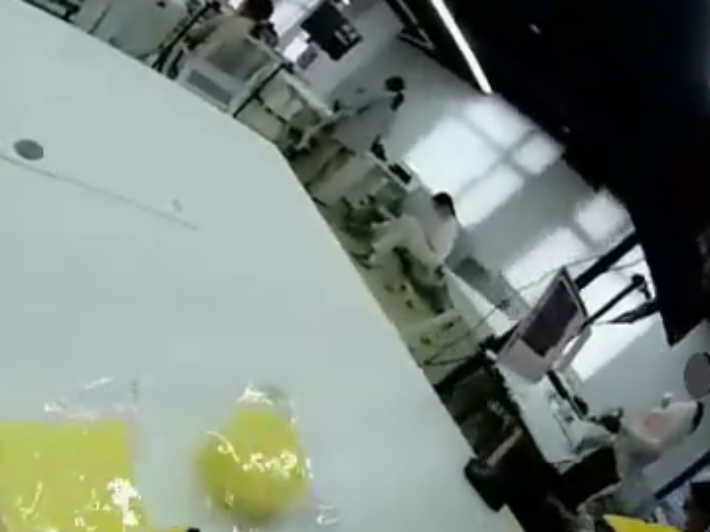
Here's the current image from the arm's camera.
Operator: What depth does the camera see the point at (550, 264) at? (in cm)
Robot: It's 450.6 centimeters away.
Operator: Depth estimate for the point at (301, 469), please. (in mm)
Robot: Roughly 293 millimeters from the viewpoint.
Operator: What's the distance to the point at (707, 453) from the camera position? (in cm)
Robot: The depth is 287.6 centimeters.
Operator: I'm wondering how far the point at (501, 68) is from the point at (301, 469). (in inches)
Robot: ~221.1 inches
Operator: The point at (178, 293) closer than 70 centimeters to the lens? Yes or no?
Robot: Yes.
